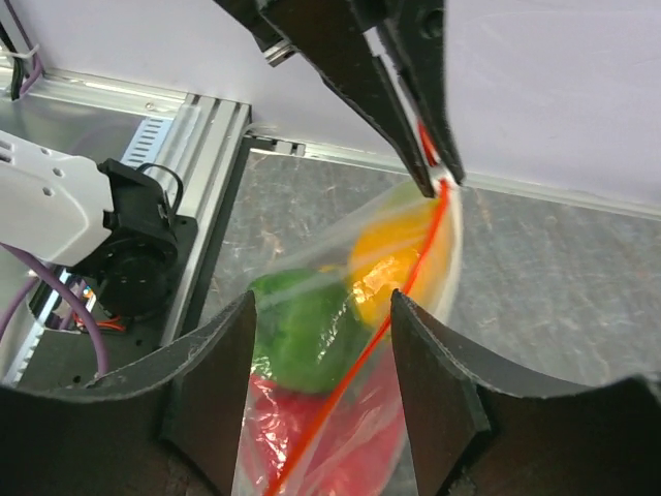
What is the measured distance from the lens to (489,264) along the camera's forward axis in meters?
0.49

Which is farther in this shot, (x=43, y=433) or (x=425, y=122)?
(x=425, y=122)

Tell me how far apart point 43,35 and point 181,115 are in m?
0.20

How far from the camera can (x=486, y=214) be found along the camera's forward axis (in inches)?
21.10

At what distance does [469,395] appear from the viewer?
70 millimetres

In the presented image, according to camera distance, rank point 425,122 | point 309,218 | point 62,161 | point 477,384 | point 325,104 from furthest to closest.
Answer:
point 325,104 → point 309,218 → point 62,161 → point 425,122 → point 477,384

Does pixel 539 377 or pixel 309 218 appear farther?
pixel 309 218

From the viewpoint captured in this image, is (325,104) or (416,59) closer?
(416,59)

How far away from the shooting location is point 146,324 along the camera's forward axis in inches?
15.17

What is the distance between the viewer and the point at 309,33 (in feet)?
0.38

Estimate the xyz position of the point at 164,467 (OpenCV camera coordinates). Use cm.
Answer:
(-2.8, 3.7, 6.7)

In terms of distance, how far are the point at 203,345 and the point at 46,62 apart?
648mm

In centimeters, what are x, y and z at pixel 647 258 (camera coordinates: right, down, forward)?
(42.6, 1.3, 53.4)

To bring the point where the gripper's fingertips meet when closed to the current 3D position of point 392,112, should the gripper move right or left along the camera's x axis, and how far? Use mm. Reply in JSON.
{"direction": "right", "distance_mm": 26}

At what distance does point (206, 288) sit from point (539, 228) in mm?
431

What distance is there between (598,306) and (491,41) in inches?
13.42

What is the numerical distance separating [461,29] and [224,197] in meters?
0.34

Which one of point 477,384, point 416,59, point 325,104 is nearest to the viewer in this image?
point 477,384

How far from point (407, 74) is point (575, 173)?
605 mm

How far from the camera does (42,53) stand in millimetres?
545

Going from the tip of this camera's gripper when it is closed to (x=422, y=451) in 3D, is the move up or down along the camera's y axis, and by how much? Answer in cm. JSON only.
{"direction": "down", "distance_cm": 3.2}

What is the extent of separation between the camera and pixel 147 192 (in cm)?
31.5

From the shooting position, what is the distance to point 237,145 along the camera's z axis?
1.787ft

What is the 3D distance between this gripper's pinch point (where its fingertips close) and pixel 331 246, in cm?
32.0

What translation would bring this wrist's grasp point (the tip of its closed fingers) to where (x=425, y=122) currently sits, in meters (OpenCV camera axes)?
(0.040, -0.070, 0.008)

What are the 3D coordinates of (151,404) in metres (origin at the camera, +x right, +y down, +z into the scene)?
(-0.027, 0.024, 0.062)

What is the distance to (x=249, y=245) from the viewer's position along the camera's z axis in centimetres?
46.0
